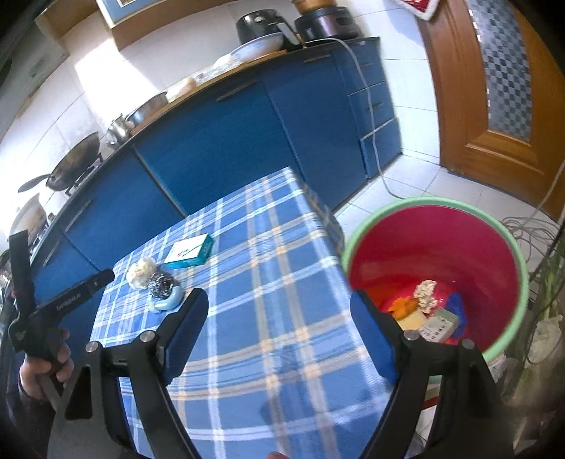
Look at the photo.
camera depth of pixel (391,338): 6.9 cm.
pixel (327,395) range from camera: 13.4 cm.
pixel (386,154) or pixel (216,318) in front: Pixel (216,318).
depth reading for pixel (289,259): 25.5 cm.
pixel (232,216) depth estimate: 37.7 cm.
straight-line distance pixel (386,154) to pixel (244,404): 131.1 cm.
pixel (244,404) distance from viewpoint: 15.0 cm.
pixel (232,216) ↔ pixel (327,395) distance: 31.5 cm.
